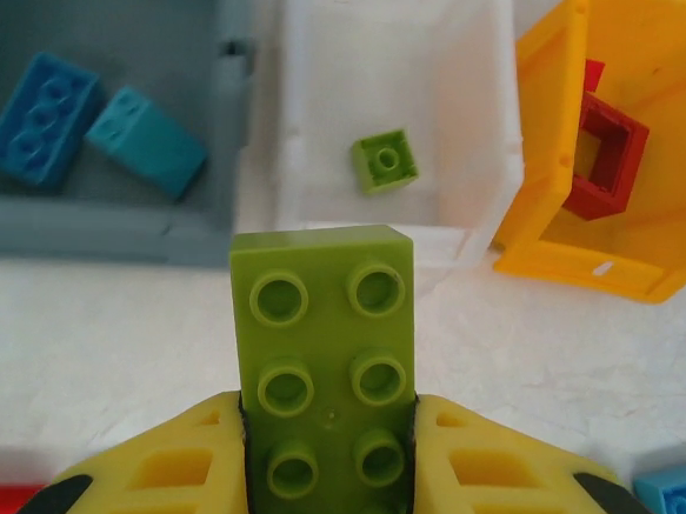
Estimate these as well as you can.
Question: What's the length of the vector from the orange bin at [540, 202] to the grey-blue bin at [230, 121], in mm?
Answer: 166 mm

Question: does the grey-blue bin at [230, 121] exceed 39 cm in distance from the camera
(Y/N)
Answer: N

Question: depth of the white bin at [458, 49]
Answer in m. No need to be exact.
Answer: 0.28 m

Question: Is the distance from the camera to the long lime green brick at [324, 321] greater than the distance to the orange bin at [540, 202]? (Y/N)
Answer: N

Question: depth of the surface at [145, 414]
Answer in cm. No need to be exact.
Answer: 25 cm

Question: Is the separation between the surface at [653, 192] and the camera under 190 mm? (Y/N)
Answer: N

